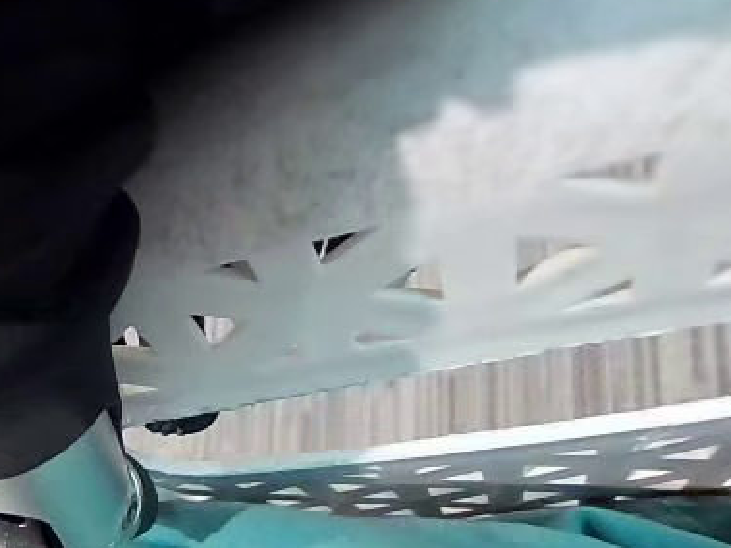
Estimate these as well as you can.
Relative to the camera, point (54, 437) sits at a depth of seven centimetres.
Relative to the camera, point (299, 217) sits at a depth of seven centimetres.
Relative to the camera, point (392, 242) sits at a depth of seven centimetres.
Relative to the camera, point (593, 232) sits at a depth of eight centimetres.
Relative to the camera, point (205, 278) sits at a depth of eight centimetres.
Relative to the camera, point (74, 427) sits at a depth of seven centimetres.
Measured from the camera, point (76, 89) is four centimetres away.
